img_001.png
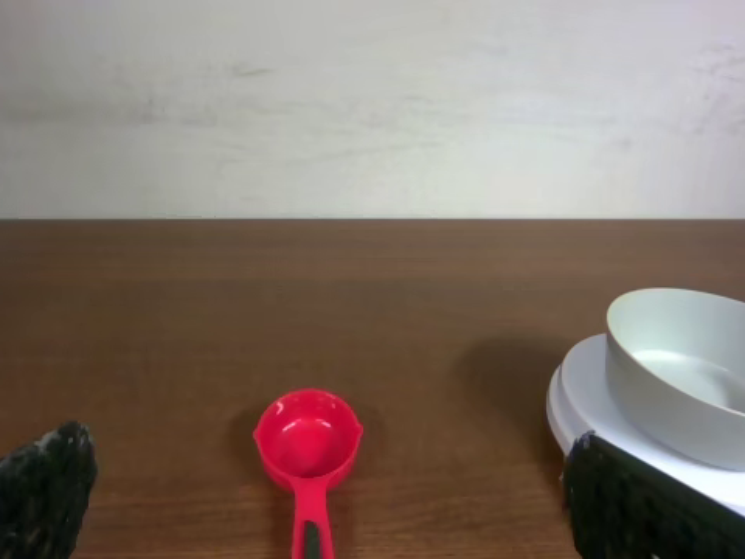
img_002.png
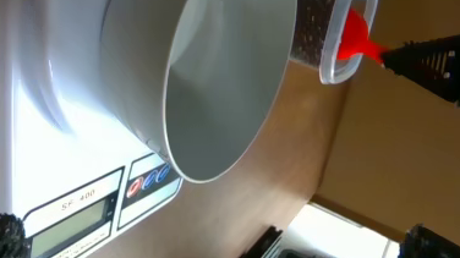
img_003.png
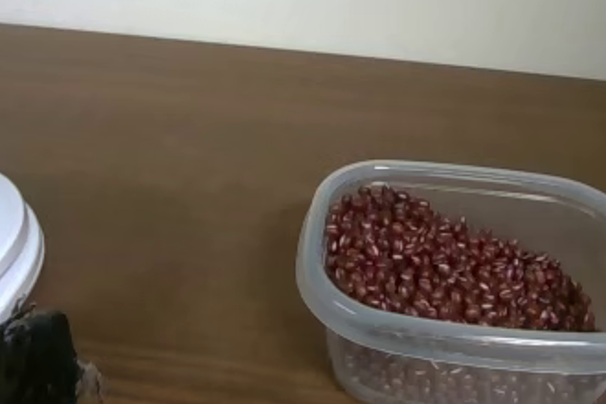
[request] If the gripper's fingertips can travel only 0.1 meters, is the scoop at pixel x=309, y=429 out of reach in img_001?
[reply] yep
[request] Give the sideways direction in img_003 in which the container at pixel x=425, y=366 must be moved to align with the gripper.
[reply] left
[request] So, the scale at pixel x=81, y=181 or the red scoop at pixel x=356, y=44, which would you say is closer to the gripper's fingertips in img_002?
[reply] the scale
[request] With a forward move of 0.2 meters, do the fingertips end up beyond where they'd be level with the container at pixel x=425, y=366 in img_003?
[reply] yep
